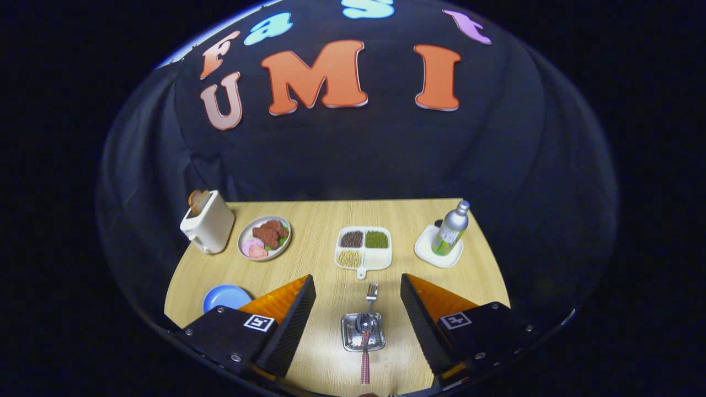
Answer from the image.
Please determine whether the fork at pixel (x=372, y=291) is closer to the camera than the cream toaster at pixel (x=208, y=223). yes
